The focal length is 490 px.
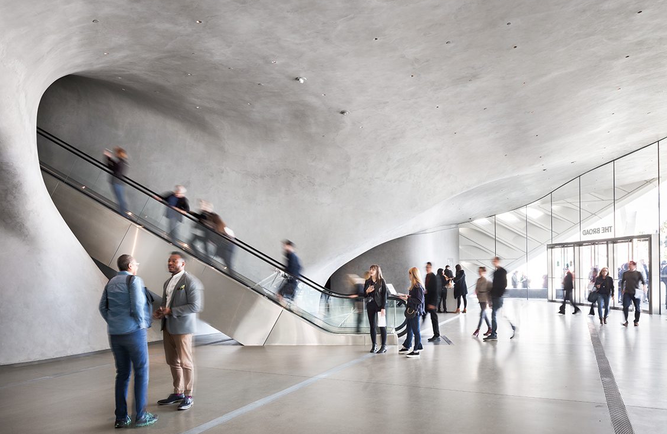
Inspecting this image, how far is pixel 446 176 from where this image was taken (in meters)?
17.2

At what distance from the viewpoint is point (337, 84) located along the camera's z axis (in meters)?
11.7

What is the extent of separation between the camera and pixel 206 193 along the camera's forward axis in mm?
14895

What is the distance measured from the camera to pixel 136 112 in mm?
13962

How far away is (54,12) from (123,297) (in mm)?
5043

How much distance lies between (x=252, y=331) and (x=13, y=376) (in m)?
4.31

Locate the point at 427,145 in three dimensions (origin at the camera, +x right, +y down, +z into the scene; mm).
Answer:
(2972, -2276, 15412)

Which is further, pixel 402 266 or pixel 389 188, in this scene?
pixel 402 266

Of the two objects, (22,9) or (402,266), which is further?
(402,266)

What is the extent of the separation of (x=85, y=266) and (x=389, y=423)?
6.89 m

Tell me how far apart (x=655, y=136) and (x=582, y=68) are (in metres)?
9.41

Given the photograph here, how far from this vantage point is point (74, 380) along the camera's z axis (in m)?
6.63

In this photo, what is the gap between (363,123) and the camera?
14.0 m

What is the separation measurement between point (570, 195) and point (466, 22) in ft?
62.6

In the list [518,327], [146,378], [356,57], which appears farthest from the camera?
[518,327]

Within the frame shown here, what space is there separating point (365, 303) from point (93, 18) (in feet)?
23.9

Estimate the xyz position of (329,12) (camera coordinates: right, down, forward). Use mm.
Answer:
(-66, -3583, 8536)

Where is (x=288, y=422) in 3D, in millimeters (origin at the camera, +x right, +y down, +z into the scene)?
(-429, 1979, 4662)

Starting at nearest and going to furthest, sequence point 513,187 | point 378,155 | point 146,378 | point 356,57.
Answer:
point 146,378 < point 356,57 < point 378,155 < point 513,187

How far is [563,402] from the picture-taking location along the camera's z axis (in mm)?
5324

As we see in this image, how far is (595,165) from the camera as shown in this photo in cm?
2192

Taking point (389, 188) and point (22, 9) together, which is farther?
point (389, 188)

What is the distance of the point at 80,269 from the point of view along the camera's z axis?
29.2 feet
